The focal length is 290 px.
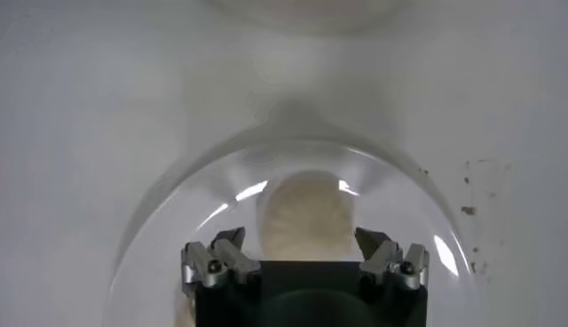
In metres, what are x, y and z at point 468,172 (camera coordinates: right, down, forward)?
(0.177, 0.008, 0.283)

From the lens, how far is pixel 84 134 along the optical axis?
0.813 feet

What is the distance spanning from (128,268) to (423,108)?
301mm

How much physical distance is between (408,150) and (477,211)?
0.091m

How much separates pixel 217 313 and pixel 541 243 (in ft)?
1.064

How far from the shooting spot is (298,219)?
25.7cm

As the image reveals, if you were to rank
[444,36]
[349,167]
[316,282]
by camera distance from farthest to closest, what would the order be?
1. [444,36]
2. [349,167]
3. [316,282]

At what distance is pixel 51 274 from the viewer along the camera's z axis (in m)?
0.238

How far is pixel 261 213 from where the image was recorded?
254 mm

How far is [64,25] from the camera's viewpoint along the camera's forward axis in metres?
0.252

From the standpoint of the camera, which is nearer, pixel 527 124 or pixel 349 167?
pixel 349 167

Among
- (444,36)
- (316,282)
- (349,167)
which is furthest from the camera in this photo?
(444,36)

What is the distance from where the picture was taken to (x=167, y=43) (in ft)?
0.852

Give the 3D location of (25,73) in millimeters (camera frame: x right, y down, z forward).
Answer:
(-223, -78, 246)

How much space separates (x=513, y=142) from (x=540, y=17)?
0.447ft

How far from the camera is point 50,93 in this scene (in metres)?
0.247

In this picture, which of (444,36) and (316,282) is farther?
(444,36)

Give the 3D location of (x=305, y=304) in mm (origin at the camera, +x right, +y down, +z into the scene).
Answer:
(8, 62, 129)

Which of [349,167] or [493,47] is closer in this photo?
[349,167]

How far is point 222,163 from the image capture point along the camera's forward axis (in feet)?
0.818

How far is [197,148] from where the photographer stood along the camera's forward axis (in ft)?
0.843

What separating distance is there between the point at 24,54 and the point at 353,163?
0.969ft

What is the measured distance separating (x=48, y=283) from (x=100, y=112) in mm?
147
